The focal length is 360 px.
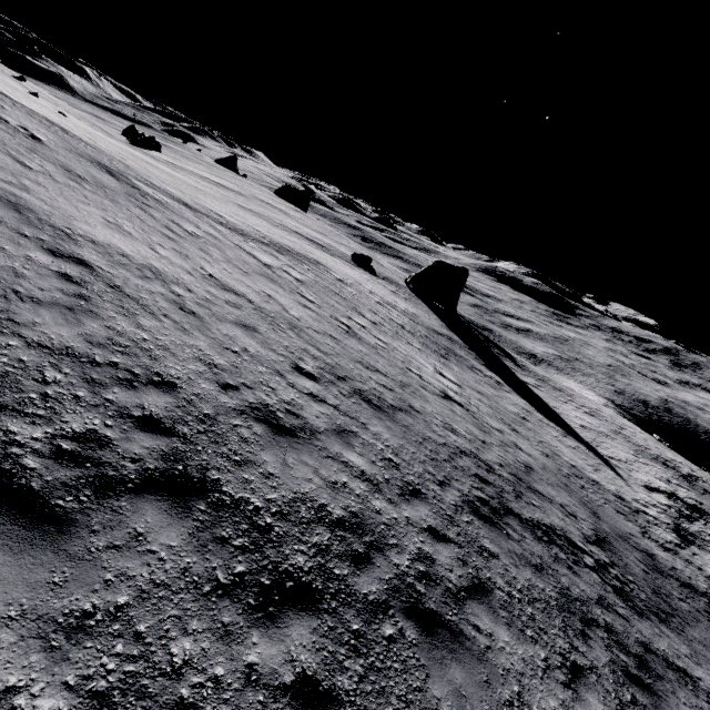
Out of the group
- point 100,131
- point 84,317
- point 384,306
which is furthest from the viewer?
point 100,131

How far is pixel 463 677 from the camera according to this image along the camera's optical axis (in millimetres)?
5199

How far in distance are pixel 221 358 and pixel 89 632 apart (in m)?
5.43

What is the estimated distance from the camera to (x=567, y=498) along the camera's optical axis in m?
14.3

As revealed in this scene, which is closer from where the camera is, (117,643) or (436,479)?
(117,643)

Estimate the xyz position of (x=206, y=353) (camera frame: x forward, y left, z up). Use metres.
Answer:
(7.98, 3.33, 0.04)

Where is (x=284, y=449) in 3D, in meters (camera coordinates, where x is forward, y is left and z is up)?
(6.91, 1.37, -1.85)

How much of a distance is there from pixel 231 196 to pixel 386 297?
24059mm

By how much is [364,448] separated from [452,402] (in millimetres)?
8123

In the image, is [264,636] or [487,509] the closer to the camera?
[264,636]

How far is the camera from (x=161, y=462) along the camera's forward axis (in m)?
5.21

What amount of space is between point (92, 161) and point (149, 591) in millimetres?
17519

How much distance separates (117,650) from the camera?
133 inches

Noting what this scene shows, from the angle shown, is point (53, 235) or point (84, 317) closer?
point (84, 317)

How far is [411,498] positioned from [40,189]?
12641 mm

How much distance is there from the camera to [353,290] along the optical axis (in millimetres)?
25000

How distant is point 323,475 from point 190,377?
3.25 metres

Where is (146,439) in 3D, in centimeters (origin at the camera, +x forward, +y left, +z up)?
(536, 314, -128)

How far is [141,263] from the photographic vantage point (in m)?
9.57

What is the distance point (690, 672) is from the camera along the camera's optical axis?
920 cm

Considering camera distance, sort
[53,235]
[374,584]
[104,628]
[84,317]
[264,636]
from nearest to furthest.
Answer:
[104,628] < [264,636] < [374,584] < [84,317] < [53,235]

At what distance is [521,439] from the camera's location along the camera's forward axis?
1753 centimetres

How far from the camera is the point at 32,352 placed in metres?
5.41
